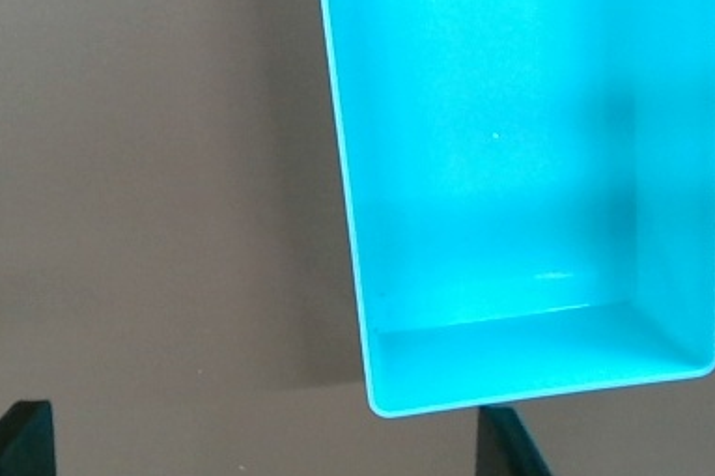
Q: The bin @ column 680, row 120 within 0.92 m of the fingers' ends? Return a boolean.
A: true
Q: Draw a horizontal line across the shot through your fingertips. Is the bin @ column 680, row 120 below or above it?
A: above
